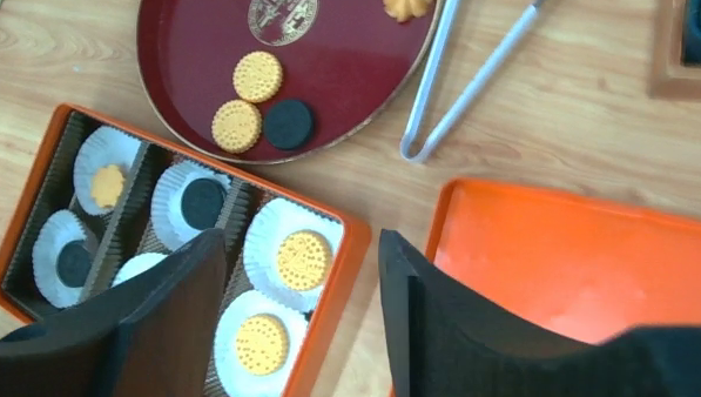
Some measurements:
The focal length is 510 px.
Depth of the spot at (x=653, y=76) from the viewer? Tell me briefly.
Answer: The depth is 35.4 cm.
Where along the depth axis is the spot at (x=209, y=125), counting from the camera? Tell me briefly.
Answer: It's roughly 46.7 cm from the lens.
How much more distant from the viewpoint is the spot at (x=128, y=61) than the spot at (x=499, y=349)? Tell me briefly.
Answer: The spot at (x=128, y=61) is farther by 45.0 cm.
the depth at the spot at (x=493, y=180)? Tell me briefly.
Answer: Close to 38.6 cm.
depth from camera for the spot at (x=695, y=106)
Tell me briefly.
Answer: Somewhere near 35.3 cm.
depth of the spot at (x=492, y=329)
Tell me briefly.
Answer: Looks like 7.7 cm.
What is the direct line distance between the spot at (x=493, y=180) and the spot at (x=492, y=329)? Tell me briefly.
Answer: 32.2 cm
